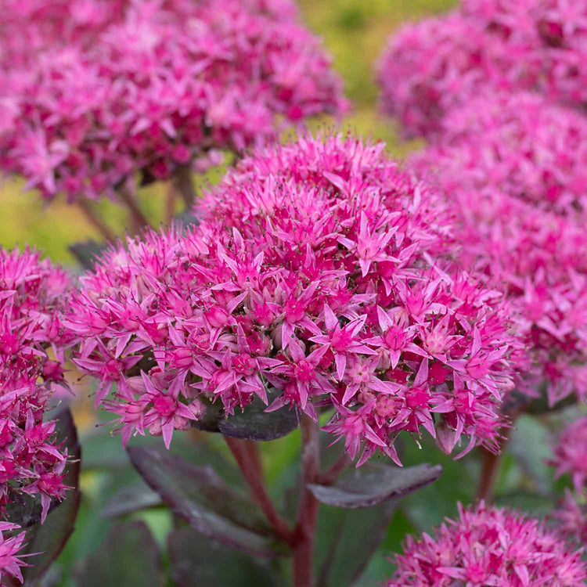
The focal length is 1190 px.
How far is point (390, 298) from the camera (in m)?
0.200
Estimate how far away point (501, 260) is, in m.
0.235
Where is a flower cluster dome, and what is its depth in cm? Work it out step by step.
Position in the image: (300, 308)
Edges: (72, 299), (507, 311)
Size in pixels = sqrt((507 - 72)**2 + (311 - 299)**2) = 435 px
True size ~ 7.2 cm
Distance = focal length * true size / size in pixels = 1190 * 7.2 / 435 = 19.7 cm
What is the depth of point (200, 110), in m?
0.261
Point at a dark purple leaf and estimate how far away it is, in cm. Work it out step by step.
Position in the image: (206, 502)
Edges: (129, 448), (284, 553)
Size in pixels = sqrt((284 - 129)**2 + (553 - 448)**2) = 187 px
True size ~ 3.7 cm
Distance = focal length * true size / size in pixels = 1190 * 3.7 / 187 = 23.5 cm
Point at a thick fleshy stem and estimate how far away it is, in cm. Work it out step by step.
Position in the image: (257, 486)
Edges: (227, 436), (288, 543)
Size in pixels = sqrt((288 - 227)**2 + (543 - 436)**2) = 123 px
True size ~ 2.4 cm
Distance = focal length * true size / size in pixels = 1190 * 2.4 / 123 = 23.2 cm
